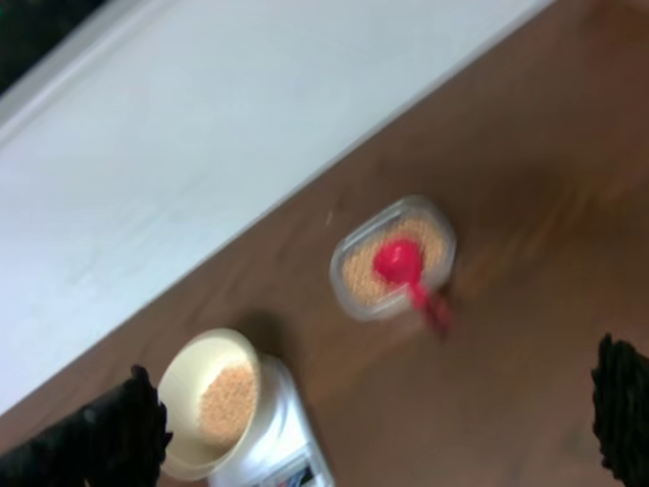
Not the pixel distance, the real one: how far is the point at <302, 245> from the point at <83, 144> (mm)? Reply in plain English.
The real-world distance between the point at <302, 245> and the point at <83, 144> is approximately 339 millimeters.
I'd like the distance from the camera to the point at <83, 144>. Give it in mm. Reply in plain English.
Measured from the camera, the point at <83, 144> is 606 millimeters away.
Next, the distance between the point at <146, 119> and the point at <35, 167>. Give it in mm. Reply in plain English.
The 3D distance between the point at <146, 119> and the point at <35, 167> comes to 155 millimeters.
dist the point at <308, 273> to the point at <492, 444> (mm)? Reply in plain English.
A string stretched from the point at <308, 273> to the point at <492, 444> would measure 358 millimeters.
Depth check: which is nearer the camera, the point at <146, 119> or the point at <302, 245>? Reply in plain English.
Measured from the camera, the closer of the point at <146, 119> and the point at <302, 245> is the point at <146, 119>.
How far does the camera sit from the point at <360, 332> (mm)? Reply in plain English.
The point at <360, 332> appears at a camera distance of 611 millimeters.
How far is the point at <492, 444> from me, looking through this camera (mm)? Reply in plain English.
The camera sees the point at <492, 444> at a depth of 467 millimeters.
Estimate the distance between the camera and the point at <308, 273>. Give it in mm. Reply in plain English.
The point at <308, 273> sits 701 millimeters from the camera.
